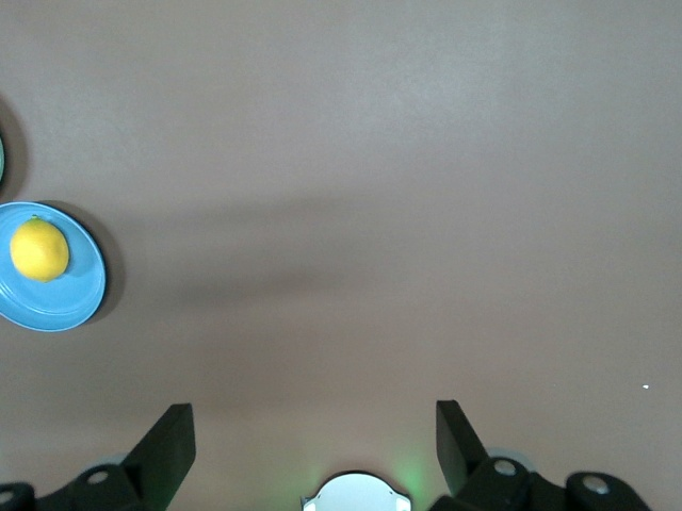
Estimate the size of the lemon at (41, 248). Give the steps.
Physical span ≈ 7.5 cm
Endpoints: (19, 271), (60, 231)
Span in pixels = √((60 - 19)² + (271 - 231)²) = 57 px
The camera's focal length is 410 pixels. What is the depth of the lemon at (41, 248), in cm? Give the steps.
Depth = focal length × physical span / span in pixels = 410 × 7.5 / 57 = 53.9 cm
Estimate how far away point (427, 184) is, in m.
0.56
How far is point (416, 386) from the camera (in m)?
0.65
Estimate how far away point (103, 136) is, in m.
0.56
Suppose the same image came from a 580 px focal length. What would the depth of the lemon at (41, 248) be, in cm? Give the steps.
Depth = focal length × physical span / span in pixels = 580 × 7.5 / 57 = 76.3 cm
